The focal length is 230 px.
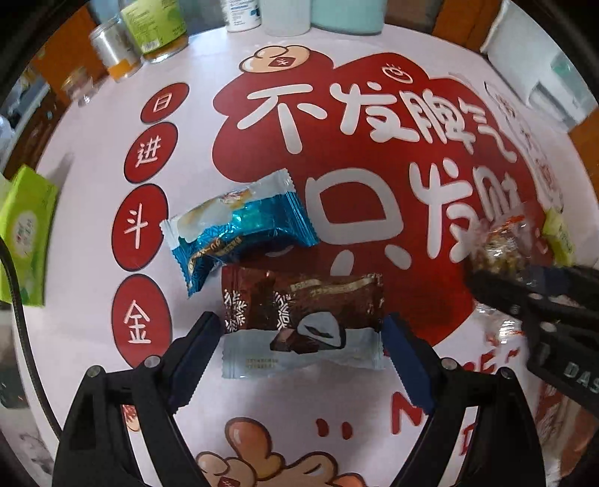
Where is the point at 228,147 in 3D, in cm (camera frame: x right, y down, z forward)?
(-4.7, -7.2, 13.9)

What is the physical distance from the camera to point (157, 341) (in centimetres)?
11.1

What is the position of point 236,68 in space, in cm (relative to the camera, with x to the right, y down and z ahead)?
(-6.0, -18.1, 16.5)

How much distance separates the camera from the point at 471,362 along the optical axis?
105 millimetres

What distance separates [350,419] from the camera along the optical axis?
101 millimetres

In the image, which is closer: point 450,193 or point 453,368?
point 453,368

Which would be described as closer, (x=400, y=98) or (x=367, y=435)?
(x=367, y=435)

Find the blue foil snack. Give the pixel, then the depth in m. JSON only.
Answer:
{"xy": [240, 232], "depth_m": 0.103}

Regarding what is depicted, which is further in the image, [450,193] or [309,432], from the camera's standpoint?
[450,193]

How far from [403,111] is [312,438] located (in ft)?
0.79

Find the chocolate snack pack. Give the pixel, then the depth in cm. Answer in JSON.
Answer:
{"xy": [301, 315], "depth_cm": 10.0}

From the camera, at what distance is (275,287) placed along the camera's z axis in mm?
106

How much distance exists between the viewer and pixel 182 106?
15.3 cm

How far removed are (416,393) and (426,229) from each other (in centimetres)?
9.6

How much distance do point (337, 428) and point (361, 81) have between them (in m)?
0.26

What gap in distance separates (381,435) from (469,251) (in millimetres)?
128

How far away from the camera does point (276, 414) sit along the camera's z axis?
0.10 meters

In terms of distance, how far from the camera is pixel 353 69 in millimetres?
162

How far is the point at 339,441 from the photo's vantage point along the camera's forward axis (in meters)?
0.10
